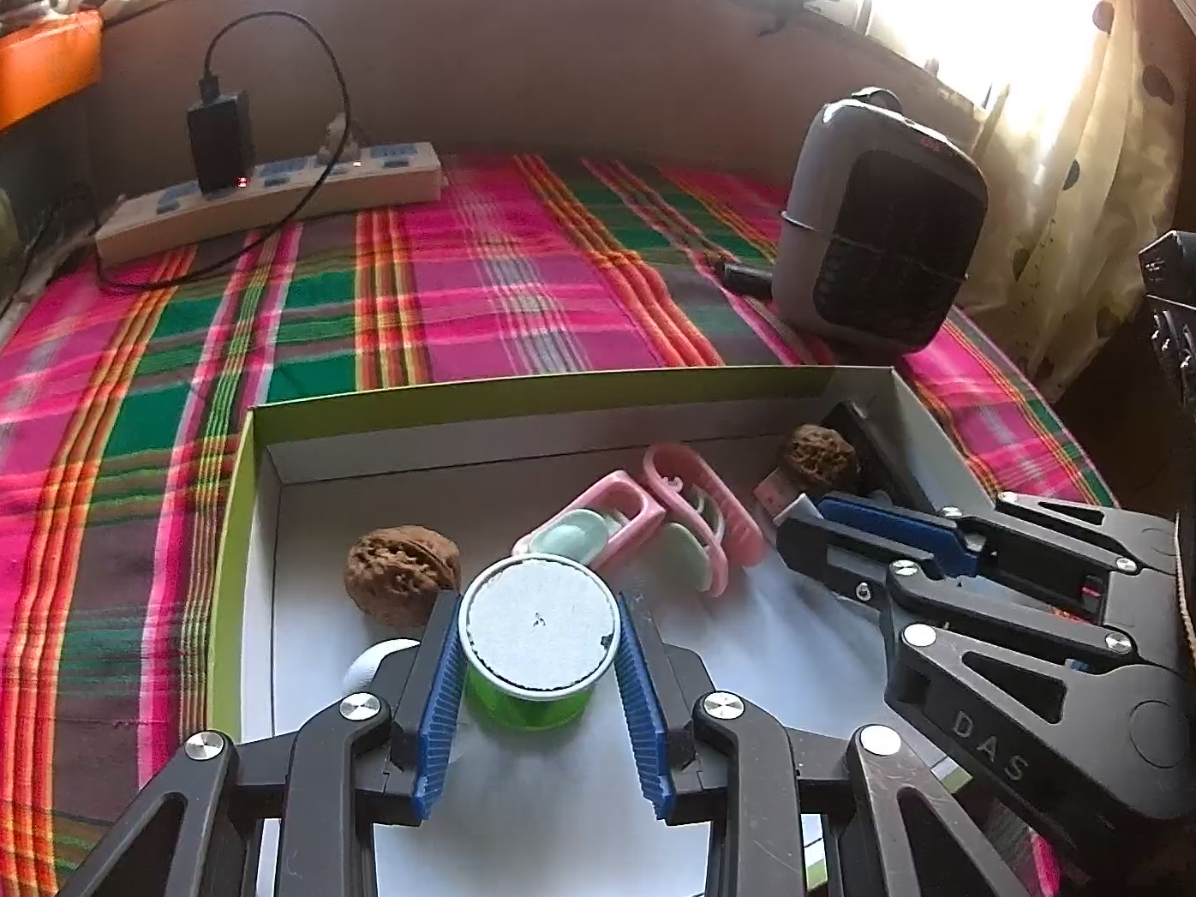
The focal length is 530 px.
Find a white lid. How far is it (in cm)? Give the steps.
Pixel: (540, 630)
Endpoints: (460, 626), (618, 626)
Size in pixels = 618 - 460 = 158 px
True size: about 3.3 cm
Distance = focal length * true size / size in pixels = 530 * 3.3 / 158 = 11.1 cm
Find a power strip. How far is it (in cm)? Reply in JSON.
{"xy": [266, 202], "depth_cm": 27.8}
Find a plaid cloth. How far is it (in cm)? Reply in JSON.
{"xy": [453, 283], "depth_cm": 24.9}
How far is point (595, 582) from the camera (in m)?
0.114
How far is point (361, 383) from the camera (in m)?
0.194
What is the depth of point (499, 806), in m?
0.107
